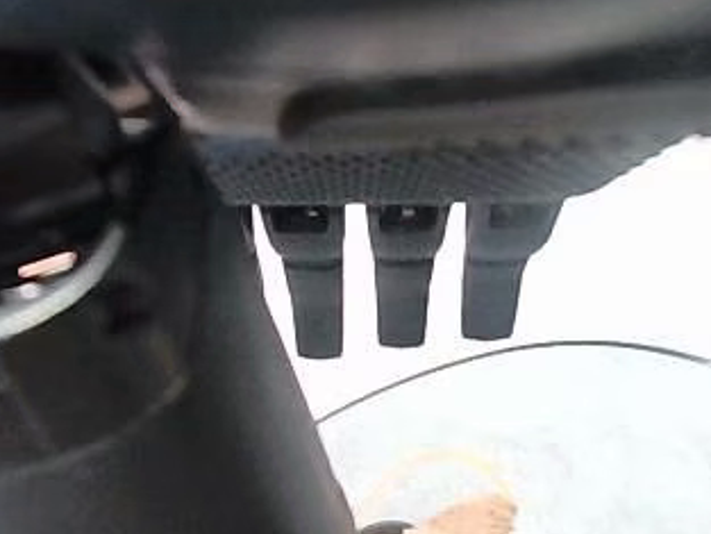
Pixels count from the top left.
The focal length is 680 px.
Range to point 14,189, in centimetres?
5.7 cm.
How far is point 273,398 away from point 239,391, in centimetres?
0.6 cm.
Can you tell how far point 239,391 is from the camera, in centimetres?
6.5 cm.
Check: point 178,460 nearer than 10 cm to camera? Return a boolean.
True
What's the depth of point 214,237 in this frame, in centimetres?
6.6 cm.
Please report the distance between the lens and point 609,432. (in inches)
28.5 in.
